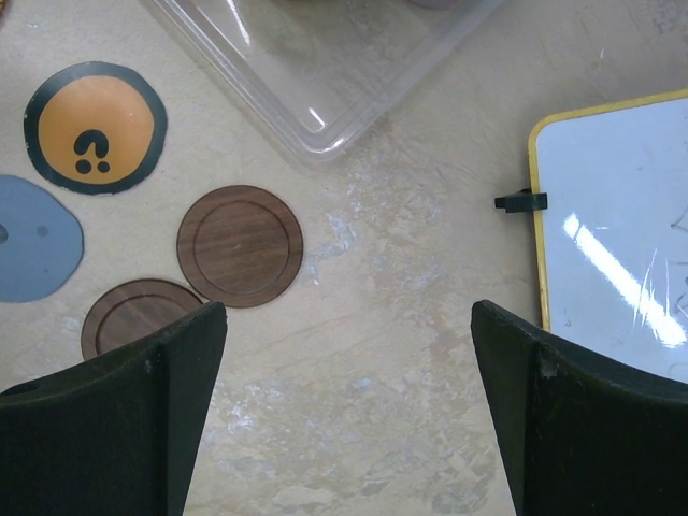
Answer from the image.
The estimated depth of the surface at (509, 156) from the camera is 35.7 cm.
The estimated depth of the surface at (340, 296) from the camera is 33.7 cm.
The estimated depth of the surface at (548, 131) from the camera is 32.4 cm.
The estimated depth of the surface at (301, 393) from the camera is 33.9 cm.
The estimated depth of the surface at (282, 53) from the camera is 30.4 cm.
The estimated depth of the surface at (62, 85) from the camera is 27.4 cm.
